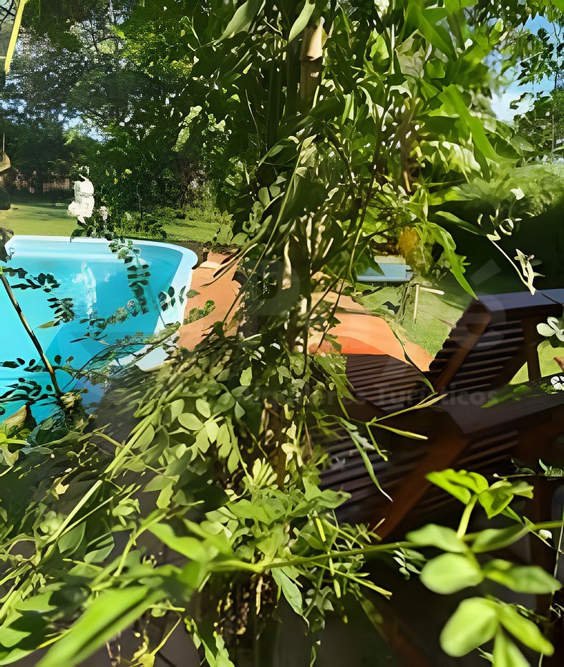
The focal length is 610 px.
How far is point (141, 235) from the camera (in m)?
2.339
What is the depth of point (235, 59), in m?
1.829
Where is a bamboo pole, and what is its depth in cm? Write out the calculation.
Position in the image: (311, 61)
Opposite edges: (308, 106), (321, 18)
Apparent size = sqrt((321 - 308)**2 + (106 - 18)**2) = 89 px
Real size ~ 28.0 cm
Depth = focal length * real size / apparent size = 610 * 28.0 / 89 = 191.9 cm
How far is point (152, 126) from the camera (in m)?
2.300
